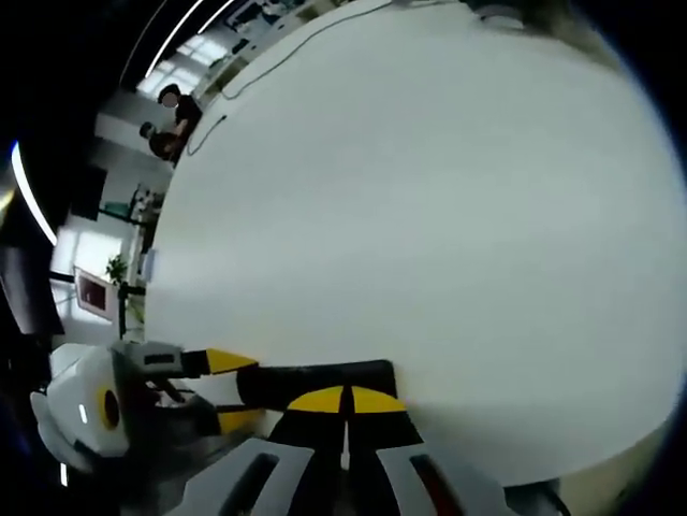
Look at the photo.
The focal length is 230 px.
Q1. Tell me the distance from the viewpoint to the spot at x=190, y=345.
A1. That's 0.276 m.

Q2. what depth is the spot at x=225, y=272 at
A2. Somewhere near 0.241 m.

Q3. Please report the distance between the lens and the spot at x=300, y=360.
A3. Its depth is about 0.163 m.

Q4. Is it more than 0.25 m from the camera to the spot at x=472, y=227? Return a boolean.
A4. false

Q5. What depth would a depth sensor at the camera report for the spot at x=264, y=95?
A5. That's 0.323 m.

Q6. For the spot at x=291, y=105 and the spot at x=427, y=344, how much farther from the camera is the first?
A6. About 0.130 m further away.

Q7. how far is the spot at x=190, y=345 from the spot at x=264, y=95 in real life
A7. Just about 0.474 m.

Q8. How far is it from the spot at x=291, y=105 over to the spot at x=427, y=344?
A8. Estimated: 0.332 m.

